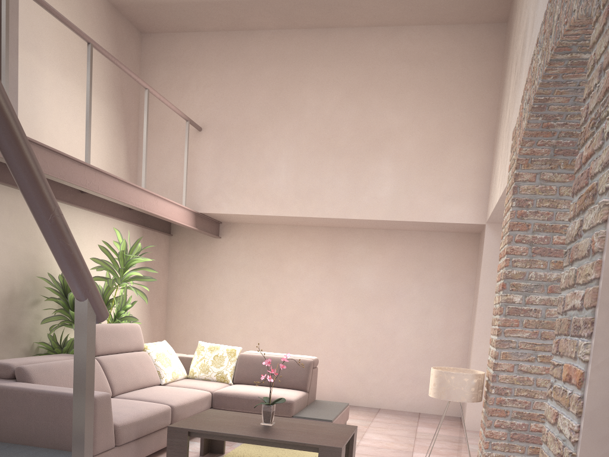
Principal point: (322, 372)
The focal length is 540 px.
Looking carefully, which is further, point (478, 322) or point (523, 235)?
point (478, 322)

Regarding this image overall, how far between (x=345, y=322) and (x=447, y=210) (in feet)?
6.09

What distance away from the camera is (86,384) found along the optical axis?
1.14 metres

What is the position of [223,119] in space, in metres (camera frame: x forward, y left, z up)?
(6.25, 1.15, 2.93)

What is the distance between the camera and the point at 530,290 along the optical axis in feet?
11.7

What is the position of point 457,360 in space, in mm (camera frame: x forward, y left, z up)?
(6647, -1656, 152)

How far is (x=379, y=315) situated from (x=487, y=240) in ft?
5.37

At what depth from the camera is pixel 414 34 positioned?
573cm

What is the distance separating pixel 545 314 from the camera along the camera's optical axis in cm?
358

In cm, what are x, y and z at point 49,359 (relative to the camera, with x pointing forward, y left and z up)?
(395, 200, 10)

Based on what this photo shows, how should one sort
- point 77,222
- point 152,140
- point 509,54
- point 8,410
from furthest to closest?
point 152,140
point 77,222
point 509,54
point 8,410

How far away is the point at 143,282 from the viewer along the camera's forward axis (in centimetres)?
671

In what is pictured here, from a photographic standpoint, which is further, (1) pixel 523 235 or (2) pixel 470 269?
(2) pixel 470 269

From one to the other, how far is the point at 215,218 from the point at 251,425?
3.81 m

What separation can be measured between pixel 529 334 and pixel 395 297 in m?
3.23

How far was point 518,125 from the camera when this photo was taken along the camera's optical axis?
142 inches

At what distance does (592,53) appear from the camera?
1790 mm

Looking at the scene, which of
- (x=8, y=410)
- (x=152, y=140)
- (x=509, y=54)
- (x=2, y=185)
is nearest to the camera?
(x=8, y=410)

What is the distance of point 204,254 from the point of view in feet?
23.5

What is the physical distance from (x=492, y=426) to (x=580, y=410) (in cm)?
225

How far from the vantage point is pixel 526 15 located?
12.6ft

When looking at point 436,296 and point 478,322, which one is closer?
point 478,322

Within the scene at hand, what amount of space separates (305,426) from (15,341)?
9.14 feet
